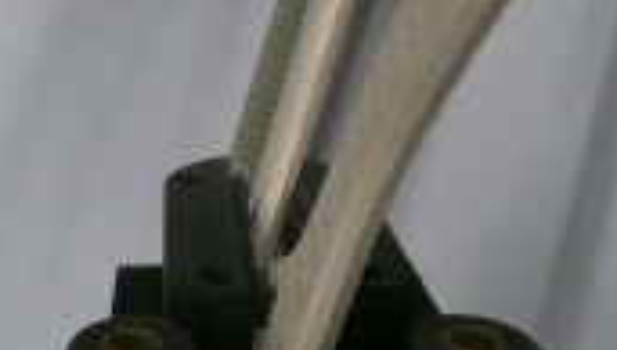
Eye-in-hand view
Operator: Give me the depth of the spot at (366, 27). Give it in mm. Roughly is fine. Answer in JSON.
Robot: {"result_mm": 175}
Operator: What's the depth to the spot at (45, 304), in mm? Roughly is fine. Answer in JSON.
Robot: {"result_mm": 171}
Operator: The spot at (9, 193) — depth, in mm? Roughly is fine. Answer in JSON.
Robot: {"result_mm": 186}
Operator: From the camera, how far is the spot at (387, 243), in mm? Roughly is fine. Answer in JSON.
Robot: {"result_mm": 99}
